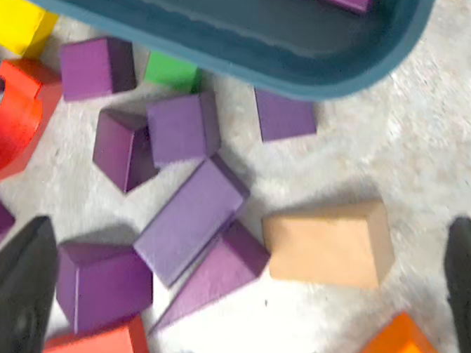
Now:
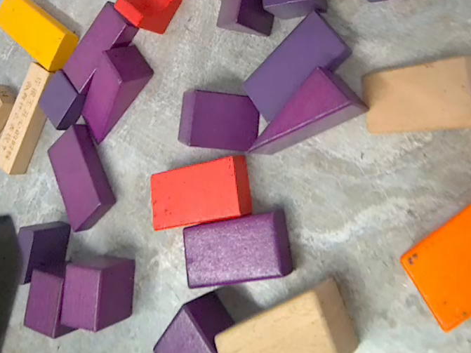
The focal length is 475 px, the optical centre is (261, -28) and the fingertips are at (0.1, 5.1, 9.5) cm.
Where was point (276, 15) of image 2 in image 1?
[165, 160]
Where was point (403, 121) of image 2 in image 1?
[306, 272]
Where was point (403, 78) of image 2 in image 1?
[305, 231]
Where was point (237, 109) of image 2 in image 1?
[128, 269]
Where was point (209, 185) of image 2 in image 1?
out of view
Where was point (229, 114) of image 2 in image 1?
[119, 276]
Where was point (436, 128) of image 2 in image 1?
[339, 283]
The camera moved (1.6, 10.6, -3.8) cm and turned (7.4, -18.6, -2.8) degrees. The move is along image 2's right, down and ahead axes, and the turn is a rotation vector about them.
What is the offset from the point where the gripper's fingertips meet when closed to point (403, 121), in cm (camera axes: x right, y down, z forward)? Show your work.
Match in image 1: (306, 272)
Lens distortion: small
Corrected for the turn = (306, 272) rotated by (-7.4, 18.6, 2.8) degrees = (467, 406)
Shift in y = 406 - 121 = 285 px
Pixels from centre = 406 - (-28) = 434 px
Depth = (focal length * move down - pixels from centre * move ahead) / shift = (475 * 10.6 - 434 * (-3.8)) / 285 = (5035 - (-1649.2)) / 285 = 6684.2 / 285 = 23.5 cm
Right of the camera ≈ 7.0 cm
Down from the camera ≈ 6.9 cm
From the fingertips = (right, down, depth) - fingertips = (7.0, 6.9, 23.5) - (0.1, 5.1, 9.5) = (6.9, 1.8, 14.0) cm
Between the fingers? no
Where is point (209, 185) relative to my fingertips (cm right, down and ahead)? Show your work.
Match in image 1: out of view, so can't triangulate
Depth ≈ 28.1 cm
Right of the camera ≈ -3.1 cm
Down from the camera ≈ 11.8 cm
From the fingertips = (right, down, depth) - fingertips = (-3.1, 11.8, 28.1) - (0.1, 5.1, 9.5) = (-3.2, 6.7, 18.6) cm
Between the fingers? no
